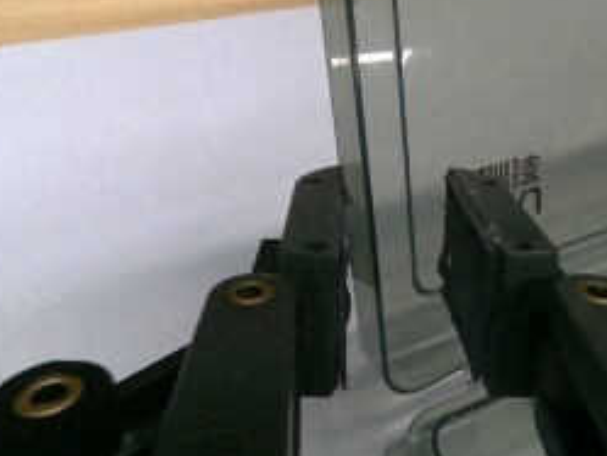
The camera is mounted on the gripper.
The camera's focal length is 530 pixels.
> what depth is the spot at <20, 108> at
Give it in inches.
6.5
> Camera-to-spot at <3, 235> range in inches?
5.8
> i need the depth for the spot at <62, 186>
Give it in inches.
6.1
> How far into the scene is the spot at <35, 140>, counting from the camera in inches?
6.3
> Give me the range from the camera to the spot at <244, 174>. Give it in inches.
6.5
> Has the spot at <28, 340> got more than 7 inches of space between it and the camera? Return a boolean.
false
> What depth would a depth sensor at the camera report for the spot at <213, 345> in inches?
2.6
